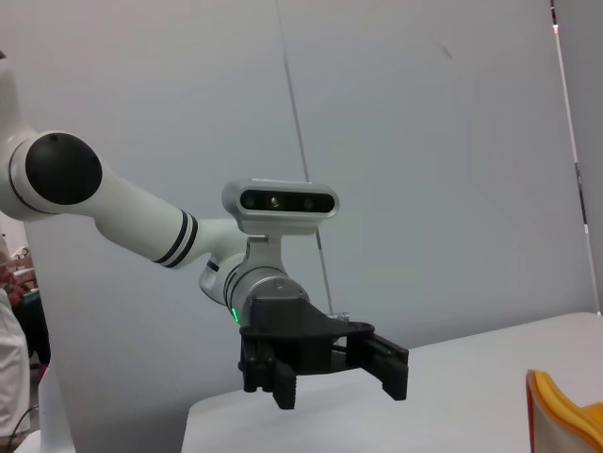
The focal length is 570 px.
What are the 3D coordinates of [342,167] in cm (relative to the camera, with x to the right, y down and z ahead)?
(5.4, -9.4, 88.5)

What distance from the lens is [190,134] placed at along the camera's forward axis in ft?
2.762

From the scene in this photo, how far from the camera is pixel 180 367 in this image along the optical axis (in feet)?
2.833

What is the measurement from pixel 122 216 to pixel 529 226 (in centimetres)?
68.2

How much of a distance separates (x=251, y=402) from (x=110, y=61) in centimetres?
51.7

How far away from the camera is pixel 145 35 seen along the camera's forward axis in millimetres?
818

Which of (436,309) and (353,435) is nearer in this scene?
(353,435)

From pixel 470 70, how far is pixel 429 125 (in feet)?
0.350

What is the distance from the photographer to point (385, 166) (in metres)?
0.896

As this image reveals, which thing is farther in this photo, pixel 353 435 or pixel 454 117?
pixel 454 117

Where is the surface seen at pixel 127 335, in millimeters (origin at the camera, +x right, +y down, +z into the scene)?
(-265, 159, 846)

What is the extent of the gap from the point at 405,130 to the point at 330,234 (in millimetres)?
201

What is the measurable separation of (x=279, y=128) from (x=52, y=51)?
1.087ft

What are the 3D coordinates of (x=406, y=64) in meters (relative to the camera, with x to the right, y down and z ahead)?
(0.152, -0.251, 0.883)

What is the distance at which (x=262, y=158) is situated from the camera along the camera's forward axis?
0.863 meters

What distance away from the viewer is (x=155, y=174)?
840mm

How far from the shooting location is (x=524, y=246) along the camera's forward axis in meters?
0.950

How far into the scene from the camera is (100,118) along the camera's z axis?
819 millimetres

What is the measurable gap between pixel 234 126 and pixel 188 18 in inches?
6.45

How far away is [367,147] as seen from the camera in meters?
0.888
